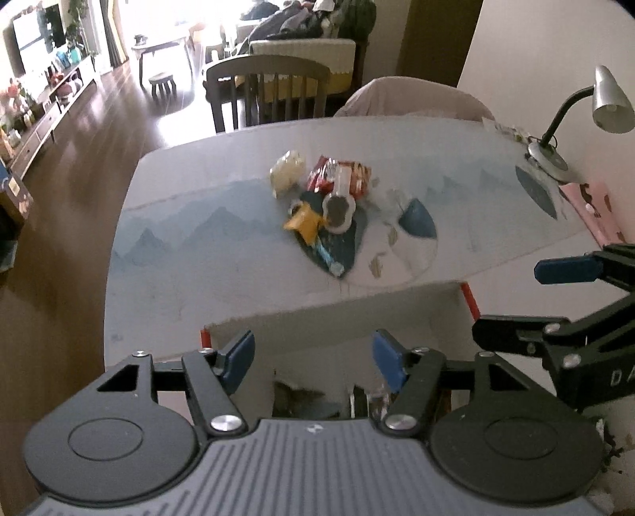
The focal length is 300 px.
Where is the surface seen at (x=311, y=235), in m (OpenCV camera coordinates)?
(-0.003, -0.046, 0.437)

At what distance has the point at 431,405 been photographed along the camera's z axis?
0.227 feet

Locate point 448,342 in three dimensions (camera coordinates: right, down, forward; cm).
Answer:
(17.1, 9.6, 34.0)

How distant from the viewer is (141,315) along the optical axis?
0.362m

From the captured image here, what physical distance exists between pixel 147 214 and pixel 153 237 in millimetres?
57

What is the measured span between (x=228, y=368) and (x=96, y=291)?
1.504 meters

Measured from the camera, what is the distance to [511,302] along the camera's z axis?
41.4 cm

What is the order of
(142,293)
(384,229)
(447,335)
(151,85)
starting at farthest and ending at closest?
(151,85) > (384,229) > (142,293) > (447,335)

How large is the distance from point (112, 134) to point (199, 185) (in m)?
2.291

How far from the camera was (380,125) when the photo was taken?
652mm

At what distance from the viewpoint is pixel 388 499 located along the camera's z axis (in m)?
0.039

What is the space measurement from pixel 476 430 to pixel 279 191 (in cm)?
47.5

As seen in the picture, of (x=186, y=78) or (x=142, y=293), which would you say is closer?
(x=142, y=293)

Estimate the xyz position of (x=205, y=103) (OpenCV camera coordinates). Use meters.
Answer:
(-0.928, -1.408, 2.168)

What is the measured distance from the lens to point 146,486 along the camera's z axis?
0.036 m

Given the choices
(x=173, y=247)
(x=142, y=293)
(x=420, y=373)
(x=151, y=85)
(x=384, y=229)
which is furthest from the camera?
(x=151, y=85)

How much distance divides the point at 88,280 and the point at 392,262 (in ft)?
4.896

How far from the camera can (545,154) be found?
66.4 cm

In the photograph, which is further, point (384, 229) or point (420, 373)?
point (384, 229)

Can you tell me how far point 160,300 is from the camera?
0.378 m

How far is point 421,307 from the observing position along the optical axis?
33.5 centimetres

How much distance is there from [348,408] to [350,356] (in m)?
0.065

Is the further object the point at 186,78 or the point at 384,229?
the point at 186,78
